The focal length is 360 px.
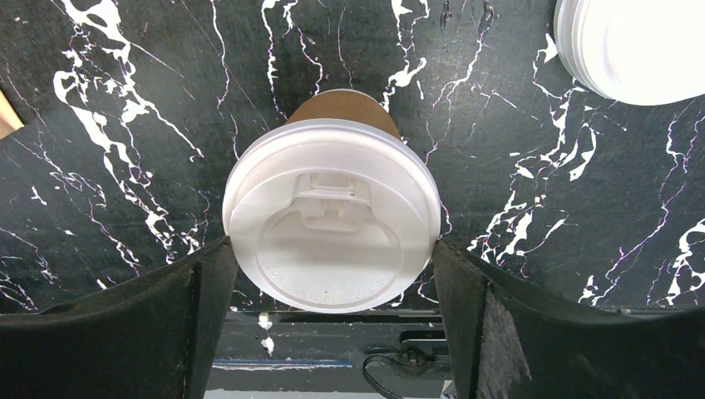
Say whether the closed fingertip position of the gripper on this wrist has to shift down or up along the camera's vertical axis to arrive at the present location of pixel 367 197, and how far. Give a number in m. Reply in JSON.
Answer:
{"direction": "up", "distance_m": 0.020}

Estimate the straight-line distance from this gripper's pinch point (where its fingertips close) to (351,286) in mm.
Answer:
19

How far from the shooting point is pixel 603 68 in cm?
16.4

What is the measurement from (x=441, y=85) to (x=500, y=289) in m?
0.145

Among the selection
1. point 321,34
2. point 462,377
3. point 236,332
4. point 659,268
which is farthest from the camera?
point 236,332

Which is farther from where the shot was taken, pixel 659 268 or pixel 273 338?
pixel 273 338

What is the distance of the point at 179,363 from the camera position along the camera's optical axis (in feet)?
0.323

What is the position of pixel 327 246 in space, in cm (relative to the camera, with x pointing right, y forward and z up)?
(-1.0, 14.0, -1.7)

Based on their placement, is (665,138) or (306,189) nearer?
(306,189)

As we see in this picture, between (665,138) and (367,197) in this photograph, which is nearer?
(367,197)

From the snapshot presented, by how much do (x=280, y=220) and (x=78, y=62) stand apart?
17.0cm

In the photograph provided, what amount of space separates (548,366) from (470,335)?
4.2cm

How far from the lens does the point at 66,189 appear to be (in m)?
0.254

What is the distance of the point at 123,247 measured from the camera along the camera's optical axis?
284 mm

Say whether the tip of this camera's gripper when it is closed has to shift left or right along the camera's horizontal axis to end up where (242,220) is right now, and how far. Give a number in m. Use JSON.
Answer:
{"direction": "left", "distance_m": 0.033}

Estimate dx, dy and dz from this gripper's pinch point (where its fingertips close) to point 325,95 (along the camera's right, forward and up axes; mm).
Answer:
(-7, 49, 77)

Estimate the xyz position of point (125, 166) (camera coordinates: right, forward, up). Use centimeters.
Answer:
(-15.4, 24.2, 2.5)

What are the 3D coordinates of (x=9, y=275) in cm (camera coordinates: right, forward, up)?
(-29.8, 30.9, -6.3)

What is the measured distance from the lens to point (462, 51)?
192 mm

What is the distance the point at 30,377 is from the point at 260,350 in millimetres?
335

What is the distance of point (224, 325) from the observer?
343mm

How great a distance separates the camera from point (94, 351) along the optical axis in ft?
0.214

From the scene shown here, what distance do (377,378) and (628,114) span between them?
1.056 ft

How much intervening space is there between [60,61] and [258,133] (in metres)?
0.116

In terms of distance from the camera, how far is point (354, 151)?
0.397ft

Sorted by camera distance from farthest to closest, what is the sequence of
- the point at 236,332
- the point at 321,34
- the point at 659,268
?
the point at 236,332
the point at 659,268
the point at 321,34

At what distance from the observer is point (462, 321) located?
0.112 meters
